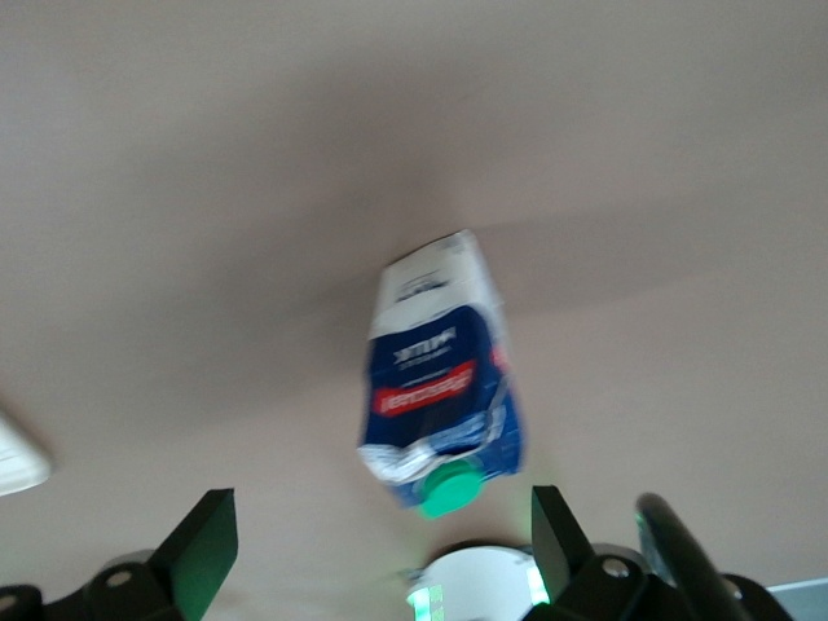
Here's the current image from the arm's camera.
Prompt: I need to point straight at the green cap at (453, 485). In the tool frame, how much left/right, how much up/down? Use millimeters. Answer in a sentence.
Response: Shift 30 millimeters to the right and 36 millimeters down.

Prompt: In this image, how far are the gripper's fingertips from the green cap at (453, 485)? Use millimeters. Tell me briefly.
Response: 94 millimeters from the fingertips.

